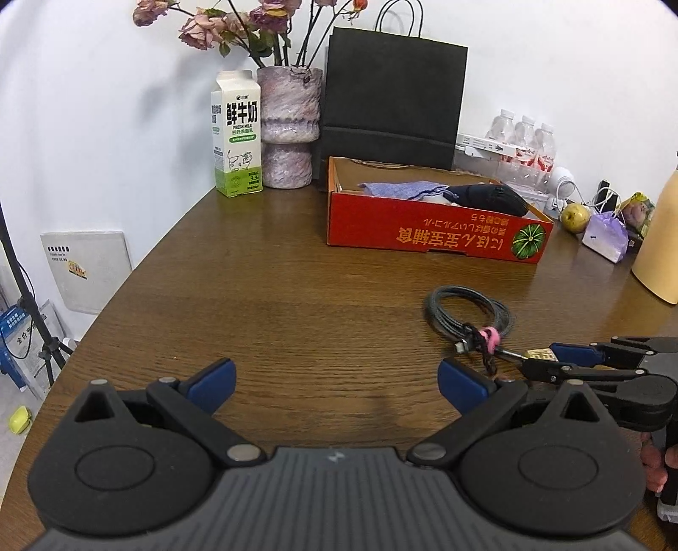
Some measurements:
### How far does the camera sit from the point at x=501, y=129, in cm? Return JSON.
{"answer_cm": 59.1}

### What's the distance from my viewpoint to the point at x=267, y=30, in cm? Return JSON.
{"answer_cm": 37.3}

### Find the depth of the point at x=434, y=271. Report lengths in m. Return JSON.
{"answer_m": 0.366}

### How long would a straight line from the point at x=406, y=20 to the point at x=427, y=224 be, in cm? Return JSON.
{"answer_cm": 49.5}

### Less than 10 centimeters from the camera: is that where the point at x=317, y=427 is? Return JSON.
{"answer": false}

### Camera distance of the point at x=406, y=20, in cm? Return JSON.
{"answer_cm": 48.4}

